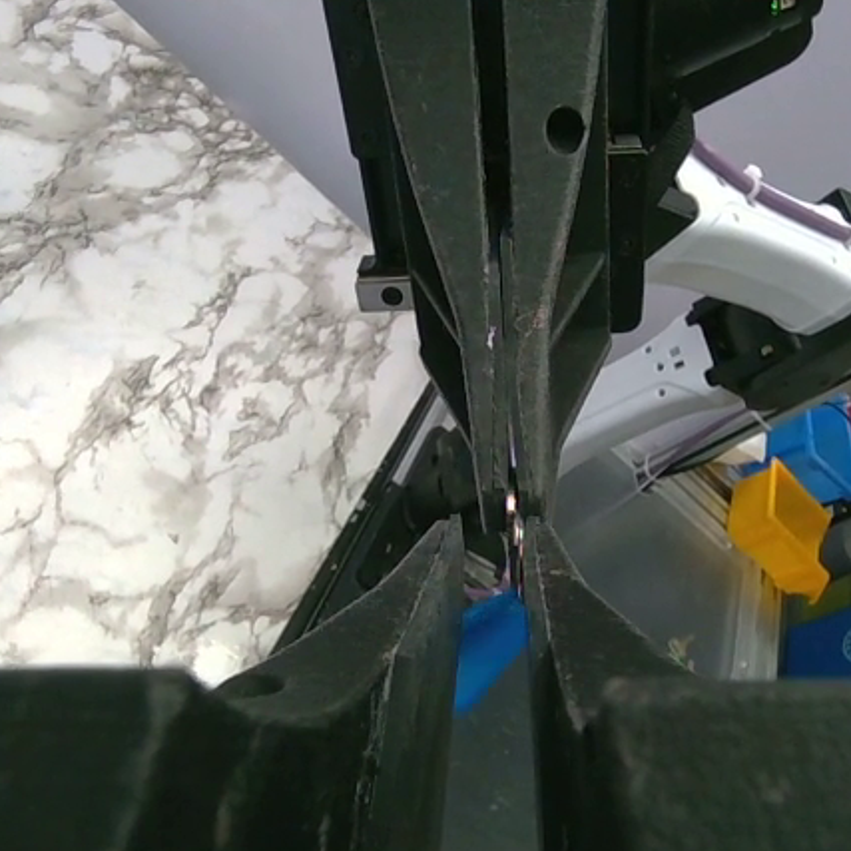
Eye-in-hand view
### How far is the fingertip position from the tag at (485, 644)?
about 1.9 cm

